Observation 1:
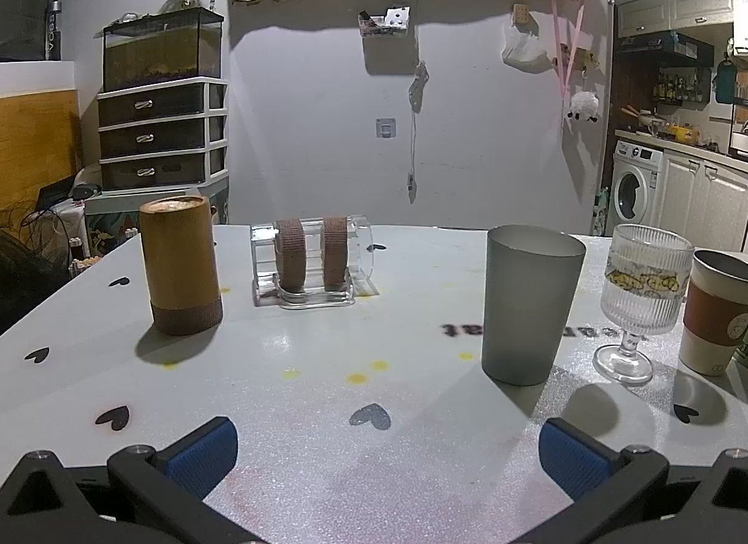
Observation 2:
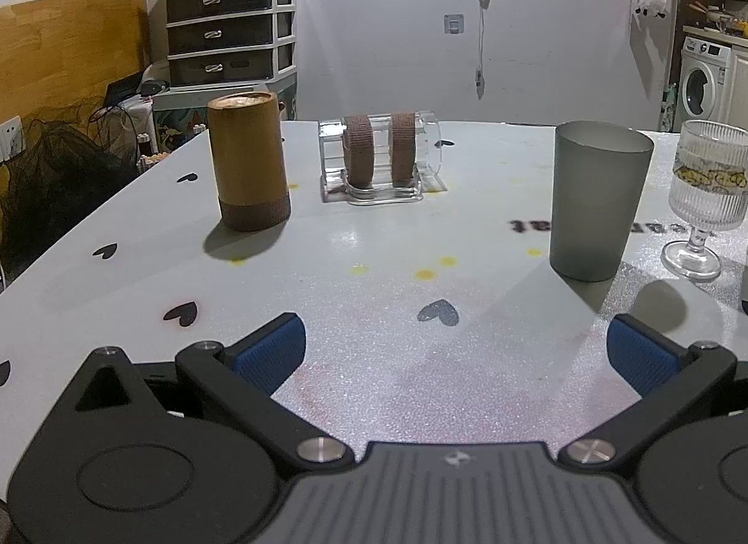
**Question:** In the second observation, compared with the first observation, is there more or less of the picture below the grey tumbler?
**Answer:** More

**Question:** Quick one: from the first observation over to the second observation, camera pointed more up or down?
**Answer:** Down

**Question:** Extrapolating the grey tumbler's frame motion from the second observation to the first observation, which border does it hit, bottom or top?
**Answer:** Bottom

